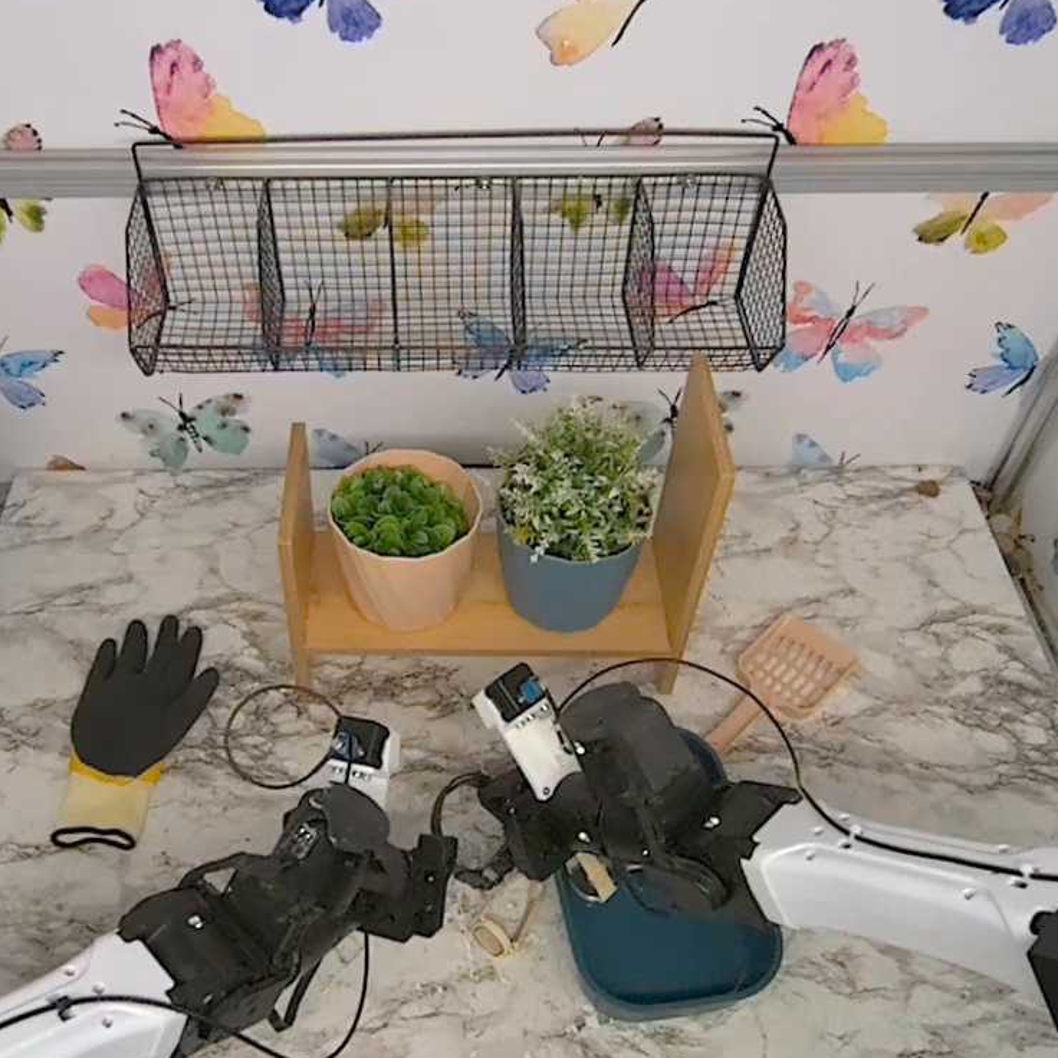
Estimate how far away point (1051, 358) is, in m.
1.12
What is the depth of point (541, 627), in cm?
101.6
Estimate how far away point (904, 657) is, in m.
1.09
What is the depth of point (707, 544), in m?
0.89
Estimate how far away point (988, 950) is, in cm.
50.7
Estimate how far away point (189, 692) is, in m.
1.01
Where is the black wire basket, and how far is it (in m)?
(676, 253), 0.996 m
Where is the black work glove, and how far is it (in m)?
(137, 689), 1.036 m
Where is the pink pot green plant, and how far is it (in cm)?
(404, 525), 93.0 cm
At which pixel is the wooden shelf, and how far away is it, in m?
(703, 444), 0.862 m
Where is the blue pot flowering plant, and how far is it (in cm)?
(575, 492), 90.2 cm
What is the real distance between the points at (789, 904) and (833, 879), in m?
0.04
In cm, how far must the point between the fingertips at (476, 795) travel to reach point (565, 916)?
11.6
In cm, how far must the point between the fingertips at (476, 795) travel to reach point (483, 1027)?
18.3
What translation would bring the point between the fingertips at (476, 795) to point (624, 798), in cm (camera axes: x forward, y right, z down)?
-17.6, 8.9, -3.1
